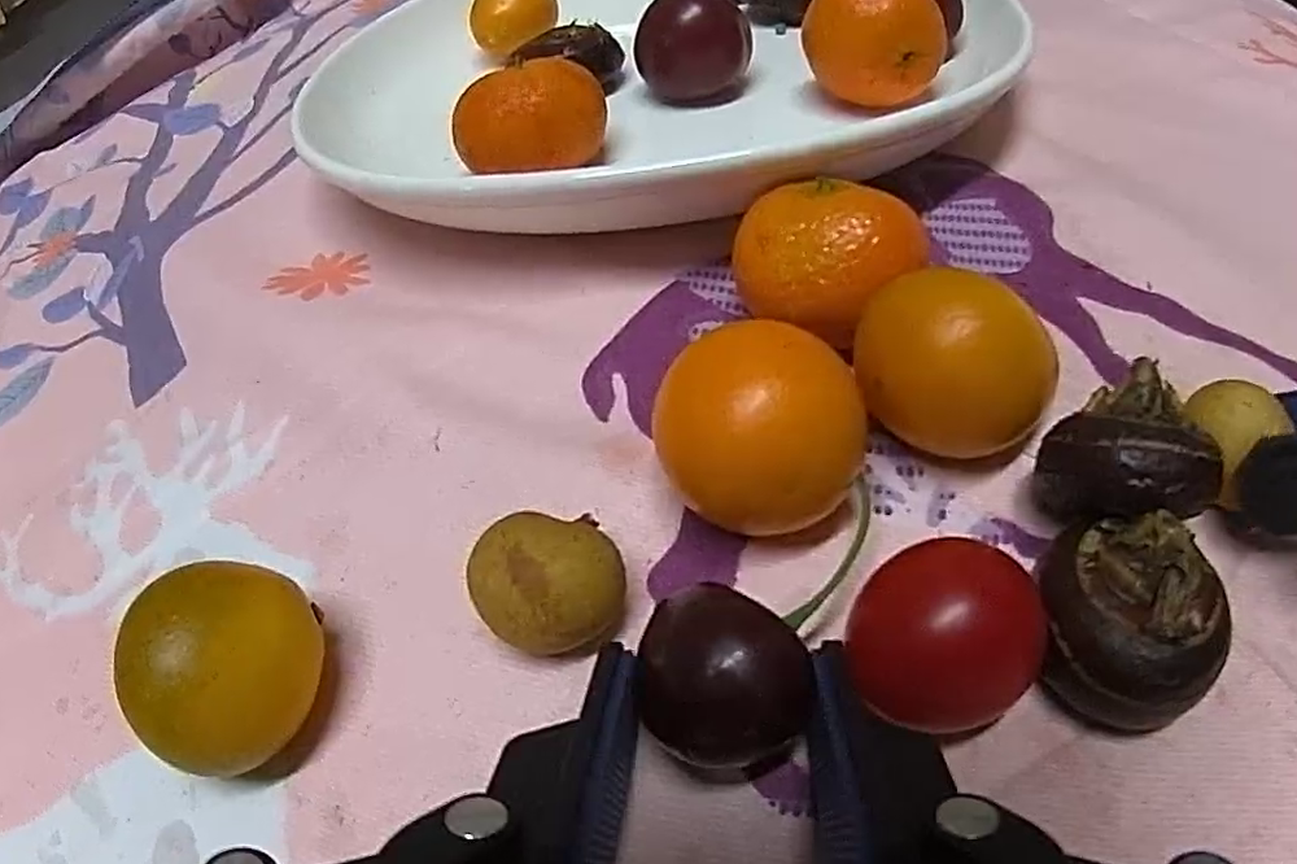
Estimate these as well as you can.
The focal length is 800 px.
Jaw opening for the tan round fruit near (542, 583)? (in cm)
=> 2.7 cm
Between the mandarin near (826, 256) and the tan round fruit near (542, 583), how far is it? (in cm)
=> 8.6 cm
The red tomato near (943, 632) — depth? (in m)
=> 0.107 m
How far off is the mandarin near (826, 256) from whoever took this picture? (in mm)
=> 157 mm
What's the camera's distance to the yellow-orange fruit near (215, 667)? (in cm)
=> 10.8 cm
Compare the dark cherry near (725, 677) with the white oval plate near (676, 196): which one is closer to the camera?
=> the dark cherry
